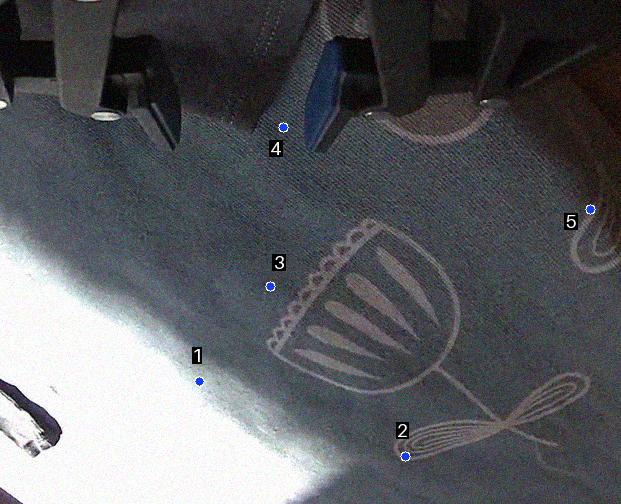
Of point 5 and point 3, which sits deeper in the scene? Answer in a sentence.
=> Depth comparison of point 5 and point 3: the farther is point 3.
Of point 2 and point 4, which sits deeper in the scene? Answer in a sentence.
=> Seen from the camera, of point 2 and point 4 the further one is point 2.
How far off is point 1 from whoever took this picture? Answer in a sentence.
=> The distance from the camera to point 1 comes out to 303 millimetres.
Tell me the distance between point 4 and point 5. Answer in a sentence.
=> Point 4 and point 5 sit about 123 millimetres from each other.
